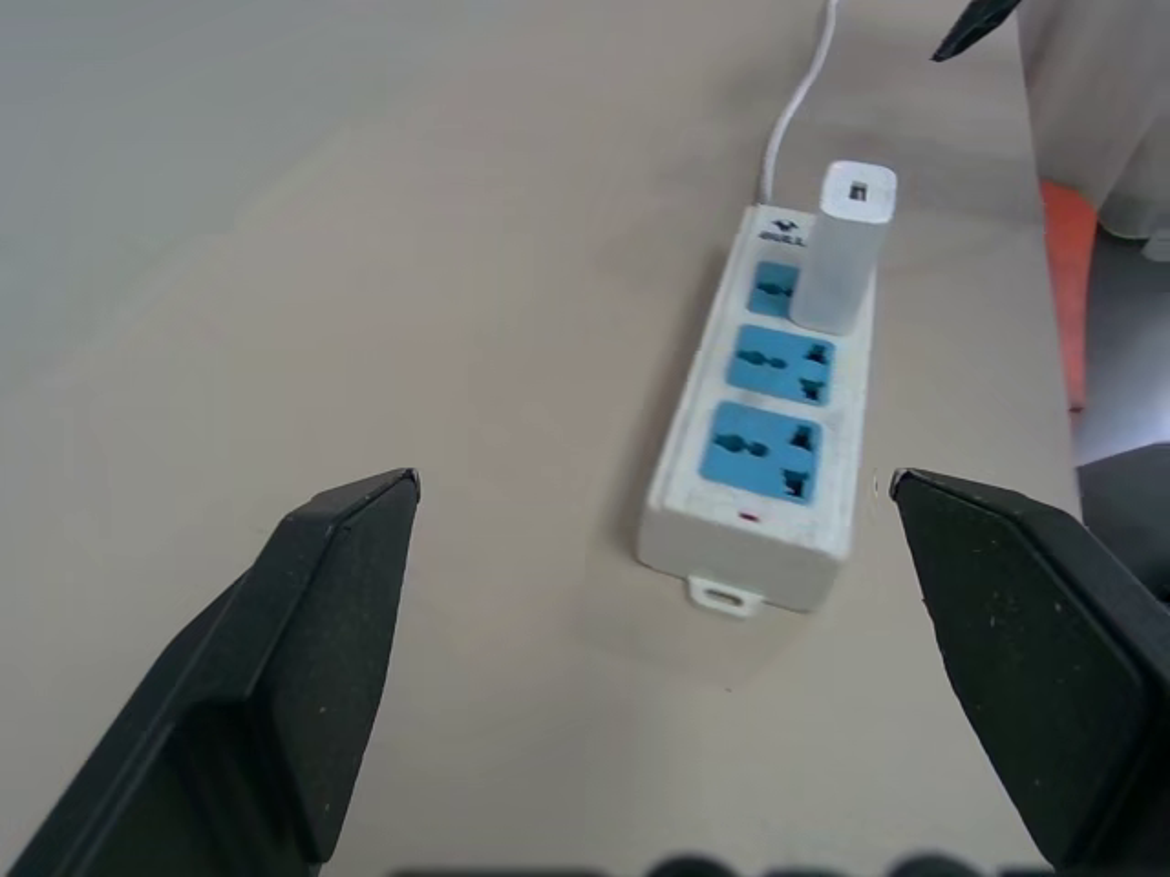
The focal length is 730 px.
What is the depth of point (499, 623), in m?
0.212
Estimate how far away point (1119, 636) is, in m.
0.061
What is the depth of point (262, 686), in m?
0.059
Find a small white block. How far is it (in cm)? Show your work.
Position in the image: (850, 249)
Opposite edges: (823, 330), (866, 164)
Size in pixels = √((866 − 823)² + (330 − 164)²) = 171 px
Physical size ≈ 5.6 cm
Depth = focal length × physical size / size in pixels = 730 × 5.6 / 171 = 23.9 cm
